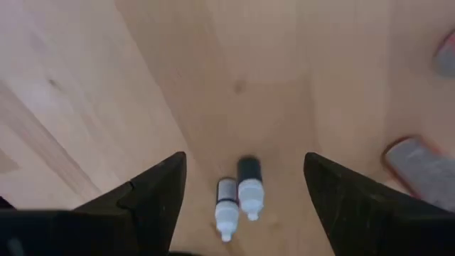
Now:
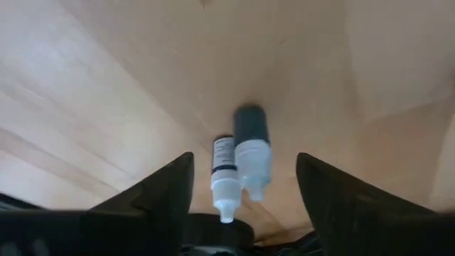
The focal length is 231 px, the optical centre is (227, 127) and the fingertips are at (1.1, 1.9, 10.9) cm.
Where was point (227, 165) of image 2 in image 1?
[230, 198]
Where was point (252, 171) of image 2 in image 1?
[251, 199]
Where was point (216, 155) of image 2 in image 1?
[221, 191]
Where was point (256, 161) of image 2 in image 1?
[253, 195]
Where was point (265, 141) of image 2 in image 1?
[260, 183]
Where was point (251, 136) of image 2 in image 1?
[250, 177]
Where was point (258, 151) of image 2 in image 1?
[255, 188]
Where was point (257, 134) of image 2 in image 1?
[255, 177]
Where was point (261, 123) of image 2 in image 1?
[257, 170]
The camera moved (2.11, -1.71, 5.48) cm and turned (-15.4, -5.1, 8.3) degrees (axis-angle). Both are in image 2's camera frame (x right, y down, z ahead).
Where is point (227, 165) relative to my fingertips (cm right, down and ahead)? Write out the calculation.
In image 1: (230, 198)
Lens distortion: small
Without the rotation = (230, 198) rotated by (15.4, 5.1, -8.3) degrees = (256, 132)
Shift in y = 132 - 165 = -33 px
Pixels from centre = 132 - 127 = 5 px
Depth = (focal length * move down - pixels from centre * move ahead) / shift = (231 * (-1.71) - 5 * 5.48) / (-33) = (-395.01 - 27.4) / (-33) = -422.41 / (-33) = 12.8 cm
Right of the camera = (x - centre x) * depth / focal length = (227 - 227) * 12.8 / 231 = 0.0 cm
Down from the camera = (y - centre y) * depth / focal length = (165 - 127) * 12.8 / 231 = 2.1 cm
From the fingertips = (right, down, depth) - fingertips = (0.0, 2.1, 12.8) - (1.1, 1.9, 10.9) = (-1.1, 0.2, 1.9) cm
Between the fingers? no
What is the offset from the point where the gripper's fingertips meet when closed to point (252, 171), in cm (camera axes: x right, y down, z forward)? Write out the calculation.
In image 1: (251, 199)
Lens distortion: small
Without the rotation = (251, 199) rotated by (15.4, 5.1, -8.3) degrees = (276, 130)
Shift in y = 130 - 171 = -41 px
Pixels from centre = 130 - 127 = 3 px
Depth = (focal length * move down - pixels from centre * move ahead) / shift = (231 * (-1.71) - 3 * 5.48) / (-41) = (-395.01 - 16.44) / (-41) = -411.45 / (-41) = 10.0 cm
Right of the camera = (x - centre x) * depth / focal length = (252 - 227) * 10.0 / 231 = 1.1 cm
Down from the camera = (y - centre y) * depth / focal length = (171 - 127) * 10.0 / 231 = 1.9 cm
From the fingertips = (right, down, depth) - fingertips = (1.1, 1.9, 10.0) - (1.1, 1.9, 10.9) = (0.0, 0.0, -0.9) cm
Between the fingers? yes
